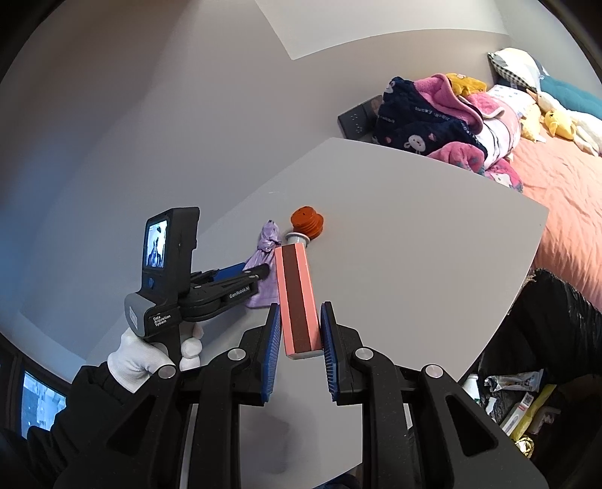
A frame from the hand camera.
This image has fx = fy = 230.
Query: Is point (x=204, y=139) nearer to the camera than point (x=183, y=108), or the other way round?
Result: point (x=183, y=108)
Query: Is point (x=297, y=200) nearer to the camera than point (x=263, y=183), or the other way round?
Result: point (x=297, y=200)
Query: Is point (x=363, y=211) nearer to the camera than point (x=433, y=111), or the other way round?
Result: point (x=363, y=211)
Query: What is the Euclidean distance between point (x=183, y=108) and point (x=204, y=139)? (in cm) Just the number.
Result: 8.3
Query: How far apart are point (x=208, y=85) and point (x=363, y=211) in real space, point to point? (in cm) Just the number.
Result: 38.1
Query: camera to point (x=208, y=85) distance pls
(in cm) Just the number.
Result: 33.5
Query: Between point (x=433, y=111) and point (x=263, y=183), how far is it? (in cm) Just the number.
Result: 42.7
